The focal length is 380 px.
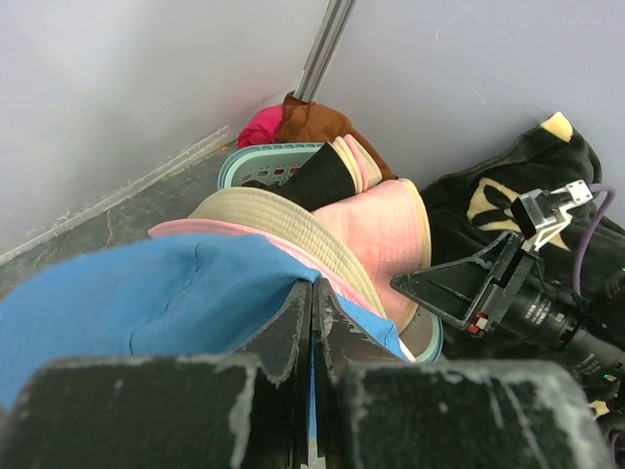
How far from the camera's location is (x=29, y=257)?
0.47 meters

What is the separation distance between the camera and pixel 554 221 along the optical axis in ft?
1.17

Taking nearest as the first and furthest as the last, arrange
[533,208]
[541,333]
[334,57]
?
1. [541,333]
2. [533,208]
3. [334,57]

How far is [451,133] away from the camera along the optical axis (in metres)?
0.66

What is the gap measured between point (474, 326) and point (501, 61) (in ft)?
1.36

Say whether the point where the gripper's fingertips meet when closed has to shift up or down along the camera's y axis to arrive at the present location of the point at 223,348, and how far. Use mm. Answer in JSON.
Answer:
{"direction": "down", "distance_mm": 29}

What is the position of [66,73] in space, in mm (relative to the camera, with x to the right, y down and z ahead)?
(-232, -148, 348)

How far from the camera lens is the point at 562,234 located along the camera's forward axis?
1.678ft

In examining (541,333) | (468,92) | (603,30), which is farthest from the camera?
(468,92)

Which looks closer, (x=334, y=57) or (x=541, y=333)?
(x=541, y=333)

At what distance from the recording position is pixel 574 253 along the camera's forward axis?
0.50 m

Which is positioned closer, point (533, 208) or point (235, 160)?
point (533, 208)

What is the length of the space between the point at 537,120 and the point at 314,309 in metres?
0.59

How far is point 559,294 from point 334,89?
0.57 m

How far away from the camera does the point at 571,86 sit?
1.686ft

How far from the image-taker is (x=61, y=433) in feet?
0.10

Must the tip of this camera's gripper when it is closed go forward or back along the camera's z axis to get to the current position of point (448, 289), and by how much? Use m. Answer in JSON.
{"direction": "forward", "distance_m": 0.211}

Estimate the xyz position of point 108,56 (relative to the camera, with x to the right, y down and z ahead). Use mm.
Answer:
(-204, -173, 367)

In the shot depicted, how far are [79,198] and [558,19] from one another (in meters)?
0.66

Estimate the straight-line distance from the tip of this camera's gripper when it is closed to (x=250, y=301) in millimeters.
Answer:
29

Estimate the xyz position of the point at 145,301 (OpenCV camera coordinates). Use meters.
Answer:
(-0.079, 0.031, 0.173)

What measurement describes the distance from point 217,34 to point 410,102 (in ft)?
1.16

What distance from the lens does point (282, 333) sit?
90 millimetres

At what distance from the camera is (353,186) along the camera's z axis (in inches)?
15.53

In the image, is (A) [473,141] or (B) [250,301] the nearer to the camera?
(B) [250,301]

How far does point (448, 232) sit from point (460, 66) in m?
0.26

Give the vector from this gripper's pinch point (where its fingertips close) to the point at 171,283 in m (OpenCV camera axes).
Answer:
(-0.066, 0.004, 0.028)
